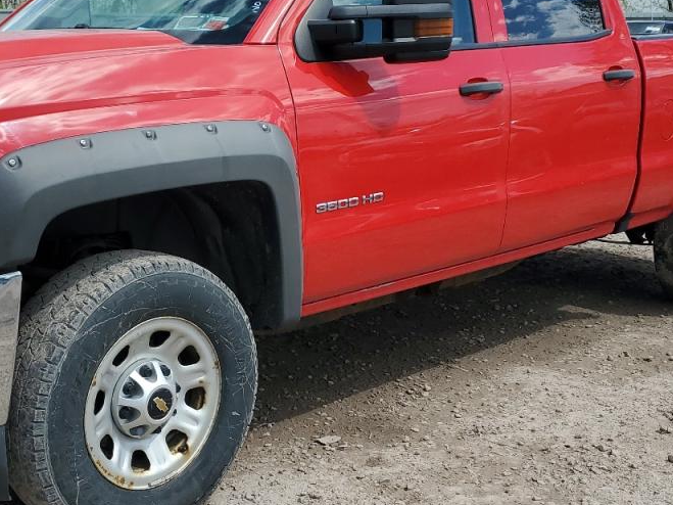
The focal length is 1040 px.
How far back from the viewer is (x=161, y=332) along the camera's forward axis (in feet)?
10.4

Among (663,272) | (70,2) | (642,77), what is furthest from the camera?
(663,272)

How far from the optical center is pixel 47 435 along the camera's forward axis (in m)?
2.84

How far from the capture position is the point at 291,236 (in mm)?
3427

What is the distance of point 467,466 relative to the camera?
12.7ft

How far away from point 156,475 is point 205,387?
1.03 ft

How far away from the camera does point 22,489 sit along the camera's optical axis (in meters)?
2.89

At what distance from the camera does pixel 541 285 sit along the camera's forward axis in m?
6.56

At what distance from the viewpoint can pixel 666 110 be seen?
518 centimetres

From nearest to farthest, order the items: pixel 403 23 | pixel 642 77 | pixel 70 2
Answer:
pixel 403 23
pixel 70 2
pixel 642 77

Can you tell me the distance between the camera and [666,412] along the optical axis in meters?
4.47

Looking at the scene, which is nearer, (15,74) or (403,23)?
(15,74)

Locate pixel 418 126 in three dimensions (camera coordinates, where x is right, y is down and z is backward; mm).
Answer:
(295, -463, -3846)

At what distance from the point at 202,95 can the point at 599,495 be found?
6.26ft

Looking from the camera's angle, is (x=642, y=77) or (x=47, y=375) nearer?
(x=47, y=375)

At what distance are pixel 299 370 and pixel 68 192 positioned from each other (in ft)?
7.37

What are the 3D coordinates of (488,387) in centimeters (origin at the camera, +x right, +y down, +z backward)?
(66, 60, -469)

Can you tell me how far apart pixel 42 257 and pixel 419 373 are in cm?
207

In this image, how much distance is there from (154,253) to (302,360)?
1935mm

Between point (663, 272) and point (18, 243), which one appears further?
point (663, 272)

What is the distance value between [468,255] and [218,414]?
1.43m

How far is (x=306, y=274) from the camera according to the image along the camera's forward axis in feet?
11.8

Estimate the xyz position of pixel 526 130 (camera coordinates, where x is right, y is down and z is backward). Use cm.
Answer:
(77, -50, -434)
